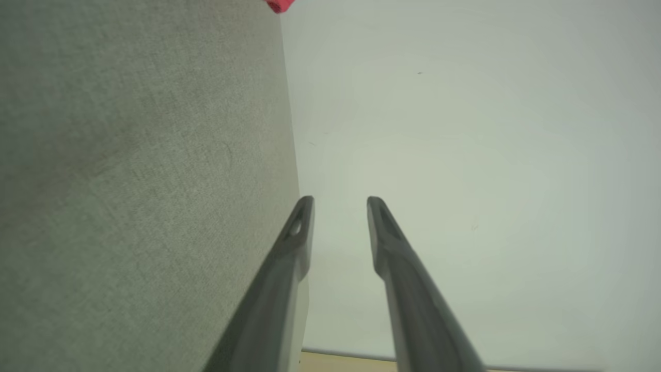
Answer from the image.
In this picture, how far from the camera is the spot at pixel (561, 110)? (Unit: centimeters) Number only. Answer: 54.6
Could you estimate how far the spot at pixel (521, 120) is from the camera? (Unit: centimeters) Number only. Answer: 57.2
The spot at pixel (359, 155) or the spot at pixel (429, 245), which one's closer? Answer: spot at pixel (359, 155)
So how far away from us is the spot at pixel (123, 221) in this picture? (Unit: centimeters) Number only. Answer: 12.2
